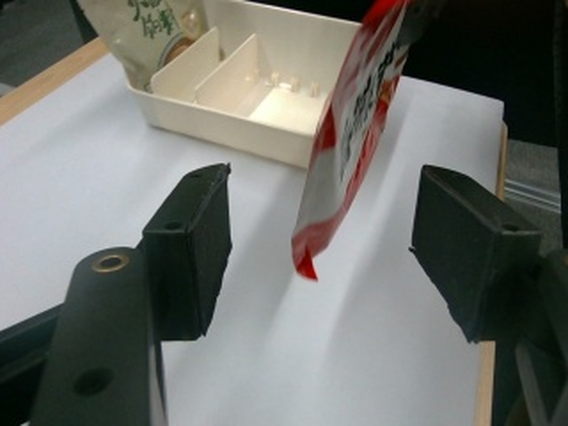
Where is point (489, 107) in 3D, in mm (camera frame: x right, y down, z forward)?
(250, -129, 459)

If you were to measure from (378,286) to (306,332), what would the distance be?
0.229 ft

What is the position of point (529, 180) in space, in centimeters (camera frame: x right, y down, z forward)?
(86.7, -11.6, 131.9)

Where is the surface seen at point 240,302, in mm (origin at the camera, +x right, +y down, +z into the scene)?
(-32, 67, 291)

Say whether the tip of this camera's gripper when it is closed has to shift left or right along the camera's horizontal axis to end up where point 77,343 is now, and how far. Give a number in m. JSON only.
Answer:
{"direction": "left", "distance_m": 0.040}

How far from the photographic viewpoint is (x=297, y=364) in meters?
0.262

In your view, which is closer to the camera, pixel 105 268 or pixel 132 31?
pixel 105 268

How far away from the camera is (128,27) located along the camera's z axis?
0.365 m

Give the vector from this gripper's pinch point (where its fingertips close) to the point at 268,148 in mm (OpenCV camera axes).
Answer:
(-23, -58, 264)

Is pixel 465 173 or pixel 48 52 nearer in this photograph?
pixel 465 173

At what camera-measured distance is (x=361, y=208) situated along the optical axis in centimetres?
35.3

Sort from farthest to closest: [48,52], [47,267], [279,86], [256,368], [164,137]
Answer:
[48,52], [279,86], [164,137], [47,267], [256,368]

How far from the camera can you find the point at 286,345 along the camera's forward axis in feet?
0.889

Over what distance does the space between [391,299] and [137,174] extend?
26.1 centimetres

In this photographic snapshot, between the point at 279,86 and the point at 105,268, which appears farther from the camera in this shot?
the point at 279,86

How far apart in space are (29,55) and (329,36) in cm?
193.9

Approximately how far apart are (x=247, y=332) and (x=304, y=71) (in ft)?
1.005

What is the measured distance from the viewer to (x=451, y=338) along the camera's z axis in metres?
0.275

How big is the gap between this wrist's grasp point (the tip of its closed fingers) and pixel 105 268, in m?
0.056

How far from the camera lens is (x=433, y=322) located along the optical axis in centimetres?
28.3

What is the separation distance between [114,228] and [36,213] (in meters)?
0.073

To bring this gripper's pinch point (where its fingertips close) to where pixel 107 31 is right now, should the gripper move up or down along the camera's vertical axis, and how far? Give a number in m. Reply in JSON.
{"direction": "up", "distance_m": 0.158}

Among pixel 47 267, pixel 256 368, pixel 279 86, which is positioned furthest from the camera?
pixel 279 86

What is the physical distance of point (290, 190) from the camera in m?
0.366

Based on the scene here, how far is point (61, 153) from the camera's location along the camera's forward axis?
39.6 cm

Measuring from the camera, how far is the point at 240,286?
0.300 m

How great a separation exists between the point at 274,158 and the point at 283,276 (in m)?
0.128
